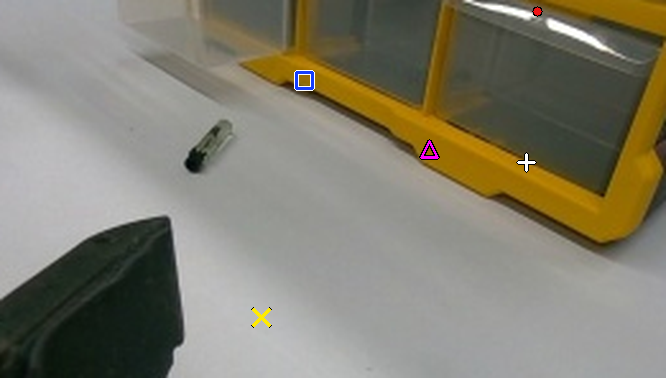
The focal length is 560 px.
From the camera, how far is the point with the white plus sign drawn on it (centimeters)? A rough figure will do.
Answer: 29 centimeters
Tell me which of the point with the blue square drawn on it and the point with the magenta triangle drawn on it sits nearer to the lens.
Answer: the point with the magenta triangle drawn on it
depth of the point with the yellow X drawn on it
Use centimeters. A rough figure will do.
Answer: 22 centimeters
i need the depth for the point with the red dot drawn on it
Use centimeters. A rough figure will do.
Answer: 25 centimeters
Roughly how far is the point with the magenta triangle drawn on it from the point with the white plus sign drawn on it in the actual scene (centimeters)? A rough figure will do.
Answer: 6 centimeters
